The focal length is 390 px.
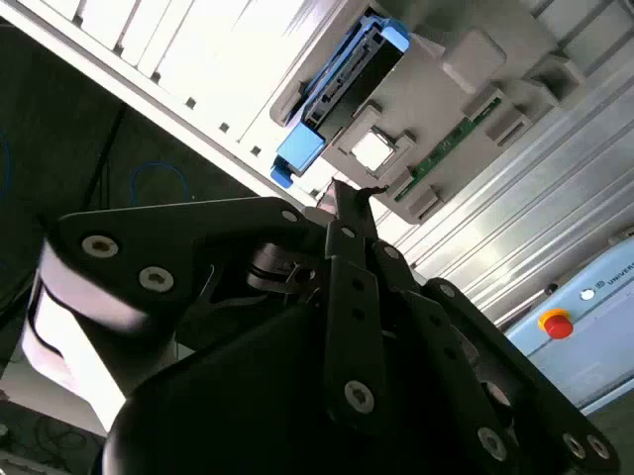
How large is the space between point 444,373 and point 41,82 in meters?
1.400

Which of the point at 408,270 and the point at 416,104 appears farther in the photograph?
the point at 416,104

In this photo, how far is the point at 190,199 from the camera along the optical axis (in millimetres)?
1283

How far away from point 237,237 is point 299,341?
32 mm

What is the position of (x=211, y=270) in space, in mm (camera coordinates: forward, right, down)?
(100, -27, 9)

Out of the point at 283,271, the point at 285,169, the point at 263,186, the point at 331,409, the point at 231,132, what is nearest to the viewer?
the point at 331,409

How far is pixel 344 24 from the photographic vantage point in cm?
26.7

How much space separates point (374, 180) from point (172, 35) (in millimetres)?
190

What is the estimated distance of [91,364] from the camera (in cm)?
7.0

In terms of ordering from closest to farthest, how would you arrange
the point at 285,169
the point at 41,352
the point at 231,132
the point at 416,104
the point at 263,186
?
the point at 41,352 → the point at 285,169 → the point at 416,104 → the point at 231,132 → the point at 263,186

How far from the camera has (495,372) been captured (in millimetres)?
102

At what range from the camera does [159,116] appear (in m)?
0.320

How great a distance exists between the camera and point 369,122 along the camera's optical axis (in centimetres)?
30.6

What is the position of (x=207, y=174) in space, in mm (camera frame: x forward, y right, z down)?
(1236, -341, -192)

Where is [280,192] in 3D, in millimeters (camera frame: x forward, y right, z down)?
(352, -31, -38)

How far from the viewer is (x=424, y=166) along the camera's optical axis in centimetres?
32.2

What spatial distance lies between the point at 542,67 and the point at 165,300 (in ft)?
1.039

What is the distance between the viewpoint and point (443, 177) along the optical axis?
1.084 feet

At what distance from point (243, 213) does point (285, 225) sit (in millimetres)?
13

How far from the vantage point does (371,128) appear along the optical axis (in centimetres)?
30.9

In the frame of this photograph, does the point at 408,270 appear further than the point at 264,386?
Yes

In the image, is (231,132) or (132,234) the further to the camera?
(231,132)

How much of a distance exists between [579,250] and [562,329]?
88mm
